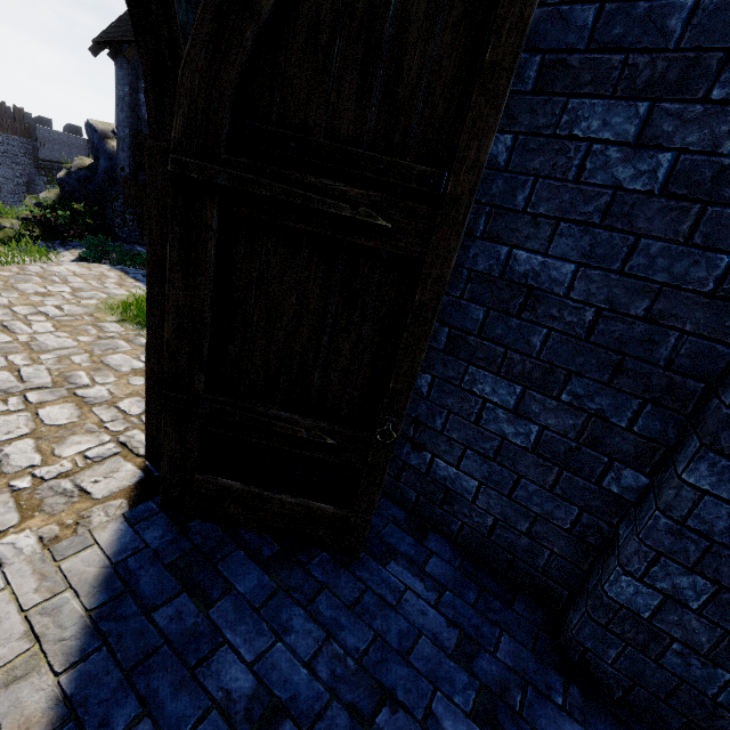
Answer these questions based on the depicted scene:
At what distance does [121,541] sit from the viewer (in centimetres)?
216

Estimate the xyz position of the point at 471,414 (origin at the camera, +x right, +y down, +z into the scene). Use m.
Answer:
(0.72, 0.33, 2.46)

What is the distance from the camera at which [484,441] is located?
245 cm

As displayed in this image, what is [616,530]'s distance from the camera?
2162 mm

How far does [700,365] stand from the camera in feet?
5.77

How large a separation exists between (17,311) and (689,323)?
657 centimetres

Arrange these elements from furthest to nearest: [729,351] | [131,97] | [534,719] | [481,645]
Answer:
1. [131,97]
2. [481,645]
3. [534,719]
4. [729,351]

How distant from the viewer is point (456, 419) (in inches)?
99.5

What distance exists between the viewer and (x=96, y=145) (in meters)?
16.9

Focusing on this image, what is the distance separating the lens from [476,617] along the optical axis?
7.36 ft

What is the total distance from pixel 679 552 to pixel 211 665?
7.37 feet

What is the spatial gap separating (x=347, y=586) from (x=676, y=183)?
2.74 m

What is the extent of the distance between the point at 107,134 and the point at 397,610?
915 inches

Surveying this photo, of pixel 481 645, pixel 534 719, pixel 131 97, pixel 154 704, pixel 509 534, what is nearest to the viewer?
pixel 154 704

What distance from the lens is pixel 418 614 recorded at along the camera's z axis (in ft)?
7.13

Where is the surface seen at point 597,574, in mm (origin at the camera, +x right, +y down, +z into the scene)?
(1351, 1219, 2125)

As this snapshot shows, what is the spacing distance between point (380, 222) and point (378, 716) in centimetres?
226

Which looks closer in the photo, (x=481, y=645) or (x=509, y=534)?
(x=481, y=645)

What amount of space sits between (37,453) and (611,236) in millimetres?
3914

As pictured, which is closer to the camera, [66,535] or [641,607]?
[641,607]

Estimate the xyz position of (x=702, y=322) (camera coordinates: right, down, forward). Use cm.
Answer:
(160, -20, 173)

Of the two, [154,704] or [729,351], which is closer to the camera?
[154,704]

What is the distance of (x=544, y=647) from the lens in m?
2.17
